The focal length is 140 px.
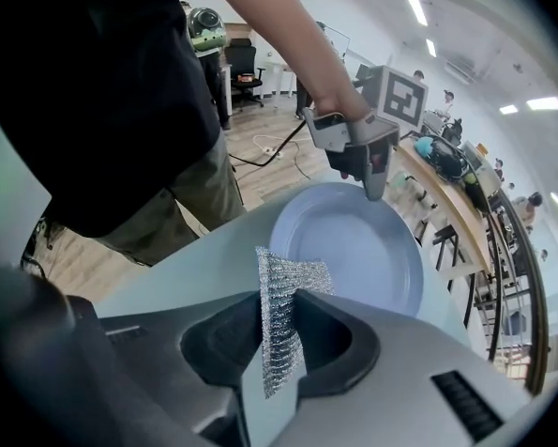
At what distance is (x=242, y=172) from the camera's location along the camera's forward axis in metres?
1.231

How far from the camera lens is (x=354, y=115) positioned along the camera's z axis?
131 millimetres

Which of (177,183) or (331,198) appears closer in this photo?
(331,198)

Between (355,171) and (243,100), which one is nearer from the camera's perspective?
(355,171)

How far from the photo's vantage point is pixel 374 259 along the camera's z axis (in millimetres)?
199

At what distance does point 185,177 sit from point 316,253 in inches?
11.14

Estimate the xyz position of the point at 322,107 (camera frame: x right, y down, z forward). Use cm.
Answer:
(5.6, -15.1, 14.8)

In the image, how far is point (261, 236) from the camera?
19.3cm

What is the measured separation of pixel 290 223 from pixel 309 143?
1.716m

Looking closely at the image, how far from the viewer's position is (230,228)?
19.2 cm

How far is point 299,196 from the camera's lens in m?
0.189

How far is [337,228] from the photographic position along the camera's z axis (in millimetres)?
213

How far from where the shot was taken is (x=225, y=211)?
40.8 cm

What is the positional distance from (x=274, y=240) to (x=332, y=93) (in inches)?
7.90

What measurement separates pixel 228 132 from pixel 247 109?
2.467ft

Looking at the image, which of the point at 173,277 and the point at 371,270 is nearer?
the point at 173,277

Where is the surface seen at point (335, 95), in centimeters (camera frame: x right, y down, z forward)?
(7.1, -16.3, 13.4)
